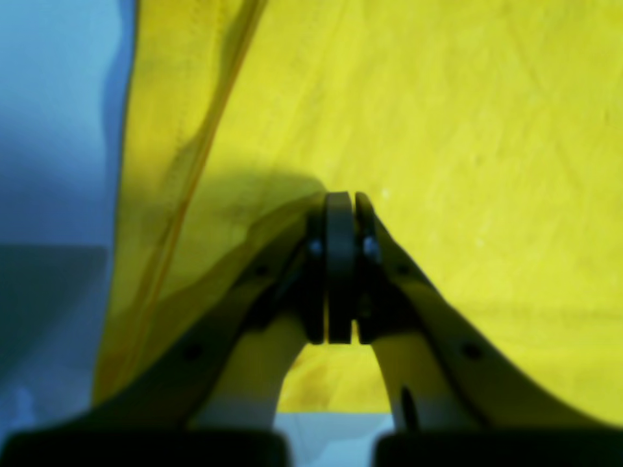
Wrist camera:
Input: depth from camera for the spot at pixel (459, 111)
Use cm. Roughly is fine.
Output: About 13 centimetres from the camera.
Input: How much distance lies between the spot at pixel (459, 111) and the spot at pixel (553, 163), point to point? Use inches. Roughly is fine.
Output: Straight line: 2 inches.
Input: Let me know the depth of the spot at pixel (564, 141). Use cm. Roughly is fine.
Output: Estimated at 13 centimetres.
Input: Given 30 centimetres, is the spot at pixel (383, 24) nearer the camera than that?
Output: yes
